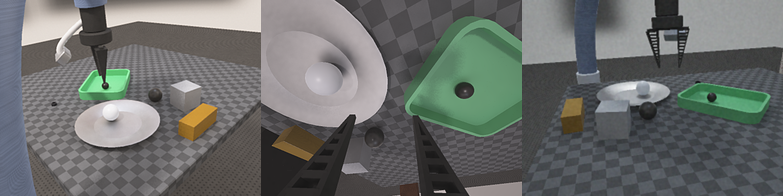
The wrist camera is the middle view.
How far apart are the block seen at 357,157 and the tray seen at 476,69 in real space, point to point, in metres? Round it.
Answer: 0.28
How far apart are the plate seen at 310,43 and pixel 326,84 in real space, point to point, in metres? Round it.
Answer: 0.06
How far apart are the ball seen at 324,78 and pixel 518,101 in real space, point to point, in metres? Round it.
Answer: 0.32
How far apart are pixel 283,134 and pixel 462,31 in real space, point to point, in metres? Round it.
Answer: 0.36
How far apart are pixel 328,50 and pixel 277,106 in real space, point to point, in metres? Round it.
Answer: 0.14
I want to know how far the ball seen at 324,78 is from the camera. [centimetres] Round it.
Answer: 13
